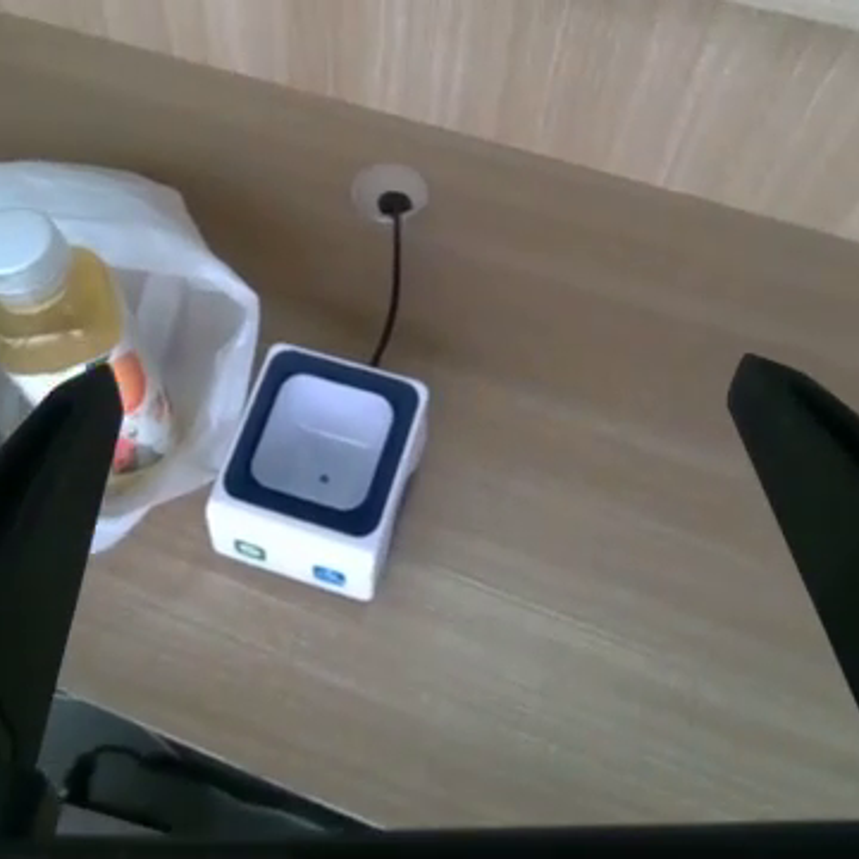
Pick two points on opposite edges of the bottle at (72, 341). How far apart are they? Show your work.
Real size ≈ 6.1 cm
Edge pixels: (8, 371), (129, 316)
Size in the image = sqrt((129 - 8)^2 + (371 - 316)^2) = 133 px
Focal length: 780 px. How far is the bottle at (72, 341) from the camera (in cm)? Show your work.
Depth = focal length * real size / size in the image = 780 * 6.1 / 133 = 35.8 cm
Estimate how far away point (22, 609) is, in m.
0.085
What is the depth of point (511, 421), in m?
0.502
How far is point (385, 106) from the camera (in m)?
0.626
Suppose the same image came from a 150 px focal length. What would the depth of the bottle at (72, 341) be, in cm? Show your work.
Depth = focal length * real size / size in the image = 150 * 6.1 / 133 = 6.9 cm
